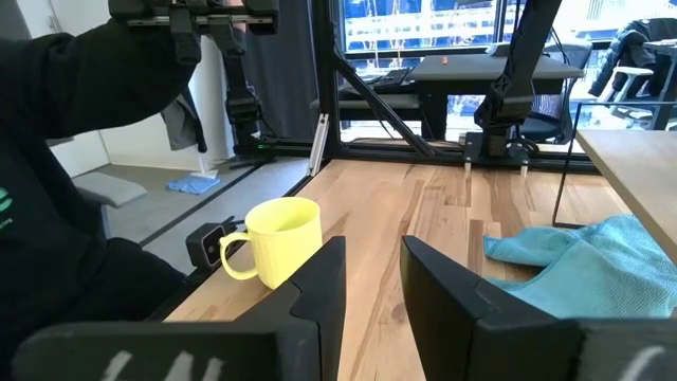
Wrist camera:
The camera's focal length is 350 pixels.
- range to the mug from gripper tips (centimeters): 26.5
